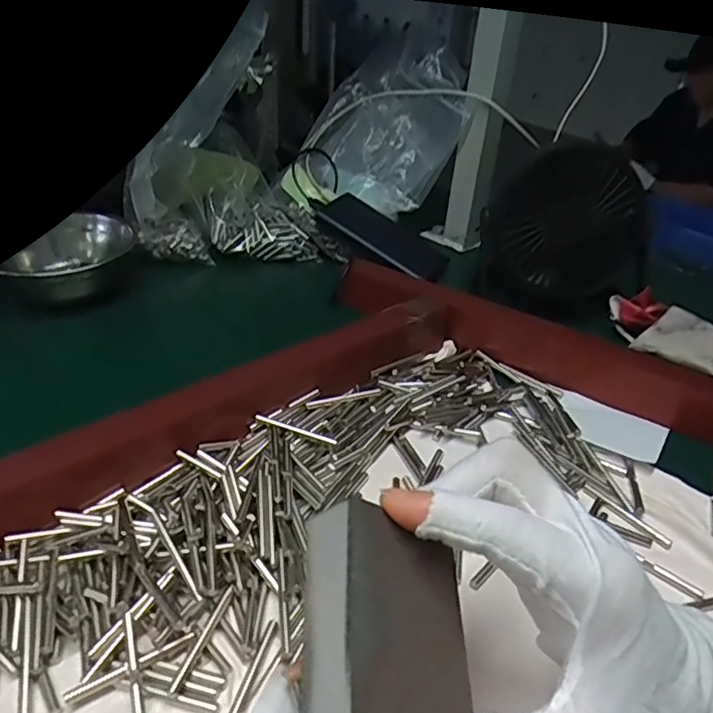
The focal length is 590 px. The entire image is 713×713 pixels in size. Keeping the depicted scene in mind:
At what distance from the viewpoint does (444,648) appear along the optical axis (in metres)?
0.186

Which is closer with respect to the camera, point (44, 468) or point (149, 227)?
point (44, 468)

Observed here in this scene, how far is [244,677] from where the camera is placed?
0.256 metres

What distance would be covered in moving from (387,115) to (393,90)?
0.094 ft

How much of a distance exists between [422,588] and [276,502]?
0.477 ft

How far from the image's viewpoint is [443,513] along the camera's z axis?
186mm

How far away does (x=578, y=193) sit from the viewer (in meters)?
0.475

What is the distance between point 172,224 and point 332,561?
0.460m

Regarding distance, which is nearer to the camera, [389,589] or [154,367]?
[389,589]

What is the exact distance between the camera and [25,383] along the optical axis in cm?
49.7

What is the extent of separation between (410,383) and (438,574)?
0.233 meters

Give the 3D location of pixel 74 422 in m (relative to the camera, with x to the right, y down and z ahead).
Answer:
(-0.244, 0.057, 0.514)

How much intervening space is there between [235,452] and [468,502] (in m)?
0.201

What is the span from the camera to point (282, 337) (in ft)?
1.934

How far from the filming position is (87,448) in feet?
1.065

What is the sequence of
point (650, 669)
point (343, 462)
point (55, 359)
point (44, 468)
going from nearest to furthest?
point (650, 669)
point (44, 468)
point (343, 462)
point (55, 359)

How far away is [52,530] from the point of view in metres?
0.299

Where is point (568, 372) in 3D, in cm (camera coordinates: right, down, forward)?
(15.5, 1.2, 43.5)

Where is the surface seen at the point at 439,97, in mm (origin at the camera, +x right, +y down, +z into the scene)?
(81, -252, 576)

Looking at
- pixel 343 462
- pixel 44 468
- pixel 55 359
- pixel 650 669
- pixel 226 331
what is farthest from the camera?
pixel 226 331

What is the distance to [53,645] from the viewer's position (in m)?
0.260

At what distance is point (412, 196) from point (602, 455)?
1.191ft

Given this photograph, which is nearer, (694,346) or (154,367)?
(694,346)
